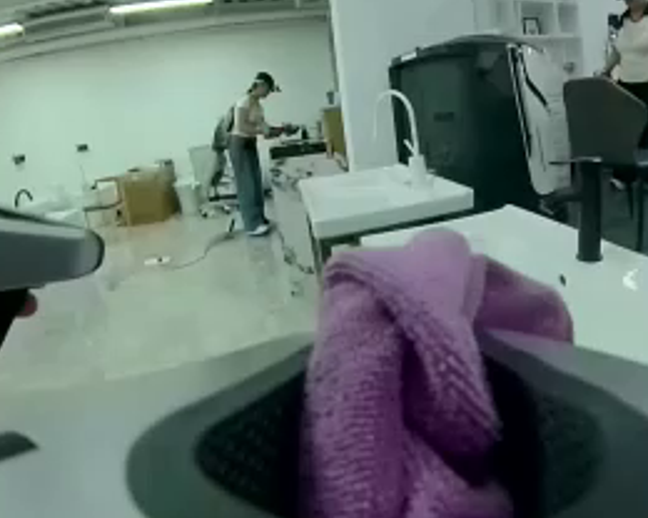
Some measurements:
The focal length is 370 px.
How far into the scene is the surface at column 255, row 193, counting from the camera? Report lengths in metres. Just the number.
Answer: 3.36
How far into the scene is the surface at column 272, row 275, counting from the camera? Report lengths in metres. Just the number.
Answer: 2.65
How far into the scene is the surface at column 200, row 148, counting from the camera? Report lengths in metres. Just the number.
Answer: 4.25
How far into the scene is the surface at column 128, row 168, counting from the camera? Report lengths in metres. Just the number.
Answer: 4.49
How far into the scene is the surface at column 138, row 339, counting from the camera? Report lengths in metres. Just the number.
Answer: 2.11
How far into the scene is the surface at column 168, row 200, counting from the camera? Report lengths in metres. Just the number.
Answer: 4.60
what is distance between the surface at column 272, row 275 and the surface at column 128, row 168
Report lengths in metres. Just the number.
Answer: 3.02
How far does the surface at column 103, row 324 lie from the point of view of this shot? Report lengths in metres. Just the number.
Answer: 2.31
